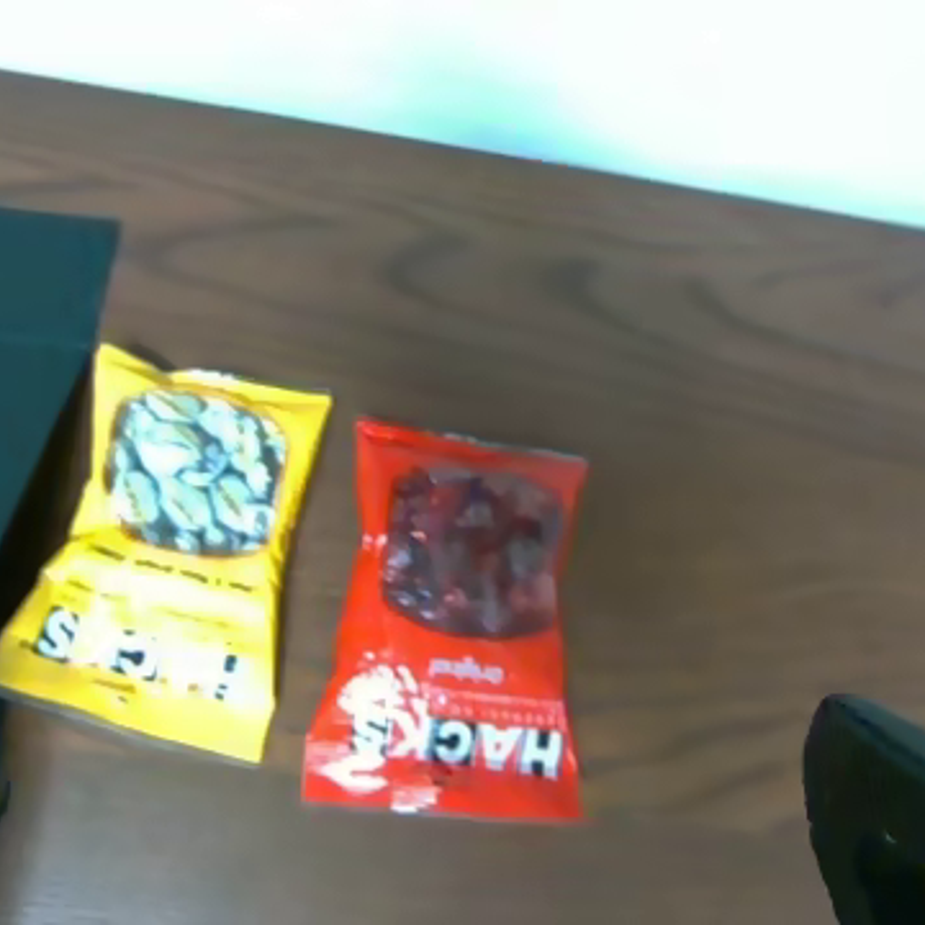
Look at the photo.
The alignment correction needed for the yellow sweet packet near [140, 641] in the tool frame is 10.3 cm to the left and 14.0 cm down.
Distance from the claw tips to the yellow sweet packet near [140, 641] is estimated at 27.2 cm.
